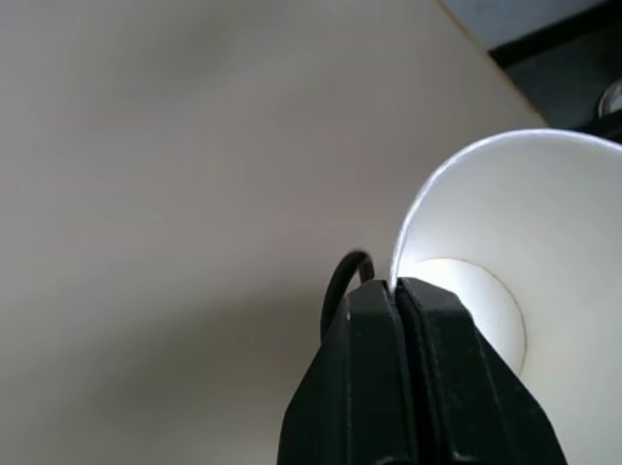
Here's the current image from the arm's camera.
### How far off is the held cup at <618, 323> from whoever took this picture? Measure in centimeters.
12.4

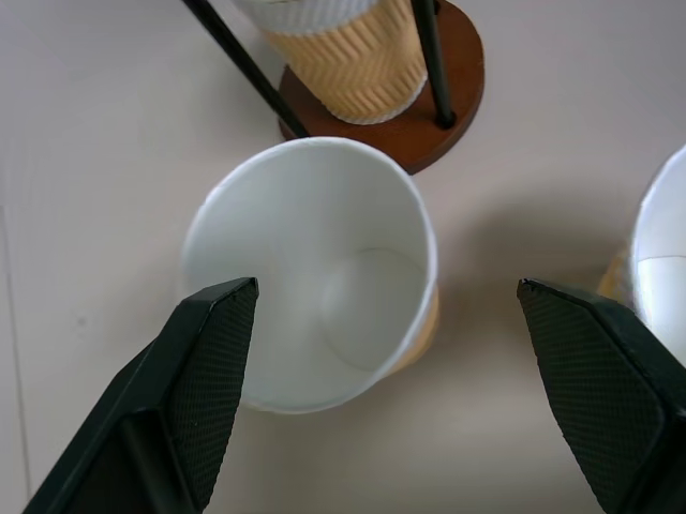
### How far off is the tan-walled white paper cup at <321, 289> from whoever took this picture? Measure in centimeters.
19.3

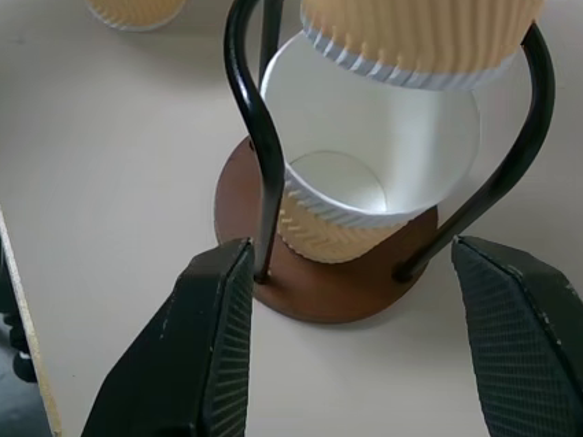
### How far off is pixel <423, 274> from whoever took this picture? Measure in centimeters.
25.8

